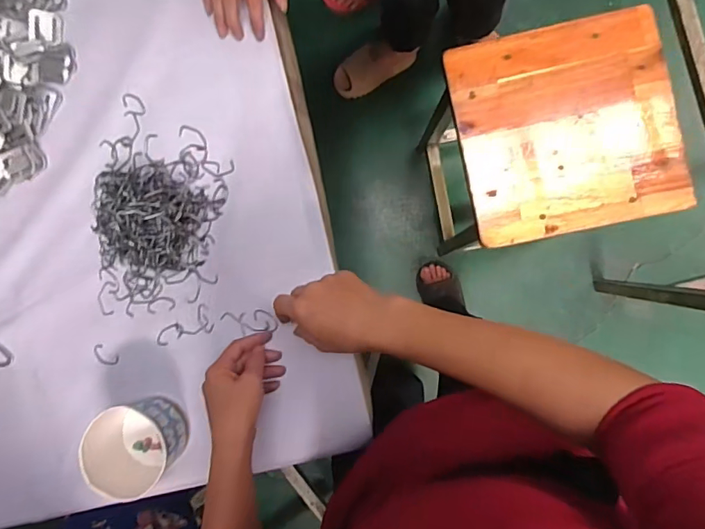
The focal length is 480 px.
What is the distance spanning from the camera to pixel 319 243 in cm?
55.8

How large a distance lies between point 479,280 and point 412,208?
0.28 m

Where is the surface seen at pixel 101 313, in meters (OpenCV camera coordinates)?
(-0.301, 0.058, 0.585)

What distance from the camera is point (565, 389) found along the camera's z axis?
13.41 inches

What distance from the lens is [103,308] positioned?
0.58m

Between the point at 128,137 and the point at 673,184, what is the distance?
73.3cm

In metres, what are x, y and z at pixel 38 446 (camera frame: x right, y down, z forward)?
(-0.379, 0.220, 0.597)

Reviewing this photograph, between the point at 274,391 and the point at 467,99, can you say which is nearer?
the point at 274,391

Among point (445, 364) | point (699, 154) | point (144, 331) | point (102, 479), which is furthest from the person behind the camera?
point (699, 154)

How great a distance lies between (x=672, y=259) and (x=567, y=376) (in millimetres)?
1197

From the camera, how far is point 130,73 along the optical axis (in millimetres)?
578

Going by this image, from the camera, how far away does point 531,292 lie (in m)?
1.35

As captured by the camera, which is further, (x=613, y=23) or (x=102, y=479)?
(x=613, y=23)

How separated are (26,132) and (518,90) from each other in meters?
0.65

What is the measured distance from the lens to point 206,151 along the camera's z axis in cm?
57.0

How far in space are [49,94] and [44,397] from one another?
14.45 inches

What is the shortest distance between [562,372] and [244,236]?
370 mm

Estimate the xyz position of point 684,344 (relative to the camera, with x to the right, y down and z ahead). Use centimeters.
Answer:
(90.4, 21.7, 131.5)

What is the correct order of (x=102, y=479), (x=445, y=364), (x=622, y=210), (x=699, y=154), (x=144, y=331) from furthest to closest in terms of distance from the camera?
(x=699, y=154), (x=622, y=210), (x=144, y=331), (x=102, y=479), (x=445, y=364)

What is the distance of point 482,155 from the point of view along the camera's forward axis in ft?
2.32

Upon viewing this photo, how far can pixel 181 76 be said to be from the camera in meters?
0.57

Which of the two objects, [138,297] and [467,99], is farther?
[467,99]

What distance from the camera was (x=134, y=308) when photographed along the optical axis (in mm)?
579
